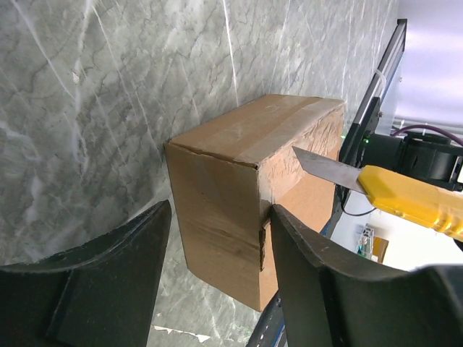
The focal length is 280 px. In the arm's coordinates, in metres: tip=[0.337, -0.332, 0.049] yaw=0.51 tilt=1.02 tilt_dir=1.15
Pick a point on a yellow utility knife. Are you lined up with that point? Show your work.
Yellow utility knife: at (435, 207)
Going straight down, the gripper lands at: (219, 208)
Offset right in the image ≈ 0.014 m
Offset up in the image ≈ 0.023 m
Image right, in the arm's axes = (cos(yaw), sin(yaw)) = (cos(0.51), sin(0.51)) = (0.873, 0.488)
Image up, in the arm's axes = (-sin(yaw), cos(yaw)) = (-0.488, 0.873)
Move = offset right * image right + offset up * image up = 0.014 * (0.873, 0.488) + 0.023 * (-0.488, 0.873) = (0.001, 0.027) m
New position = tip + move = (0.337, -0.332) + (0.001, 0.027) = (0.338, -0.305) m
Distance to move = sqrt(0.001^2 + 0.027^2) = 0.027 m
Lined up (within 0.02 m)? 0.027 >= 0.02, so no
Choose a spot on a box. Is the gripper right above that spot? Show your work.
Box: at (234, 166)
Going straight down, the gripper lands at: (219, 208)
Offset right in the image ≈ -0.007 m, after correcting for the viewing angle (in raw pixels, the point is right of the landing spot)
Offset up in the image ≈ 0.028 m
Image right, in the arm's axes = (cos(yaw), sin(yaw)) = (cos(0.51), sin(0.51)) = (0.873, 0.488)
Image up, in the arm's axes = (-sin(yaw), cos(yaw)) = (-0.488, 0.873)
Move = offset right * image right + offset up * image up = -0.007 * (0.873, 0.488) + 0.028 * (-0.488, 0.873) = (-0.020, 0.021) m
New position = tip + move = (0.337, -0.332) + (-0.020, 0.021) = (0.317, -0.311) m
Distance to move = sqrt((-0.020)^2 + 0.021^2) = 0.029 m
Lined up (within 0.02 m)? 0.029 >= 0.02, so no
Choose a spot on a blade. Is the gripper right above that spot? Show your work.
Blade: at (335, 171)
Going straight down, the gripper lands at: (219, 208)
Offset right in the image ≈ 0.013 m
Offset up in the image ≈ 0.029 m
Image right, in the arm's axes = (cos(yaw), sin(yaw)) = (cos(0.51), sin(0.51)) = (0.873, 0.488)
Image up, in the arm's axes = (-sin(yaw), cos(yaw)) = (-0.488, 0.873)
Move = offset right * image right + offset up * image up = 0.013 * (0.873, 0.488) + 0.029 * (-0.488, 0.873) = (-0.003, 0.032) m
New position = tip + move = (0.337, -0.332) + (-0.003, 0.032) = (0.334, -0.300) m
Distance to move = sqrt((-0.003)^2 + 0.032^2) = 0.032 m
Lined up (within 0.02 m)? 0.032 >= 0.02, so no
